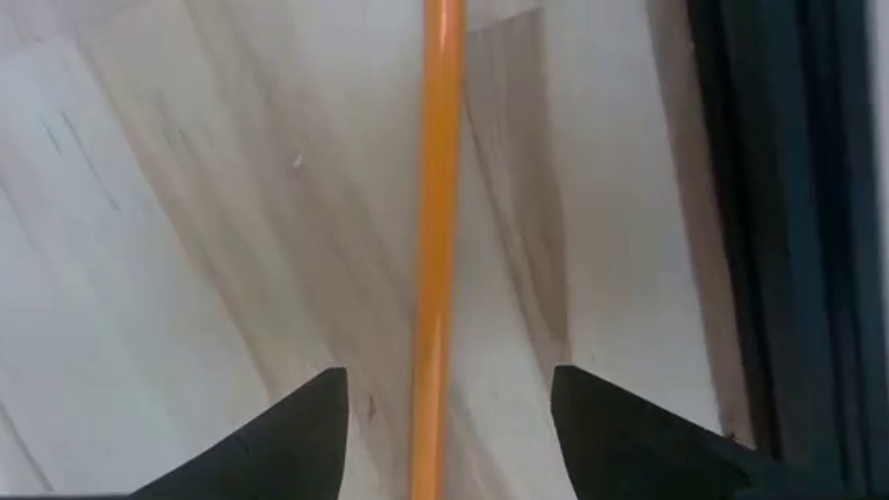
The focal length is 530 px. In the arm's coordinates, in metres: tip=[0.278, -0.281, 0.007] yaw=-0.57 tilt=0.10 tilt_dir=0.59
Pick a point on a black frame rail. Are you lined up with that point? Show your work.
Black frame rail: pixel (787, 243)
Going straight down, the gripper lands at: (443, 356)
Offset right in the picture ~ 0.068 m
Offset up in the picture ~ 0.028 m
Picture right, in the arm's axes = (cos(yaw), sin(yaw)) = (cos(-0.57), sin(-0.57)) = (0.842, -0.540)
Picture up, in the arm's axes = (-sin(yaw), cos(yaw)) = (0.540, 0.842)
Move = offset right * picture right + offset up * picture up = 0.068 * (0.842, -0.540) + 0.028 * (0.540, 0.842) = (0.072, -0.013) m
Goal = tip + move = (0.278, -0.281) + (0.072, -0.013) = (0.350, -0.294) m
Distance to move = sqrt(0.072**2 + (-0.013)**2) = 0.073 m
Lined up (within 0.02 m)? 0.073 >= 0.02, so no
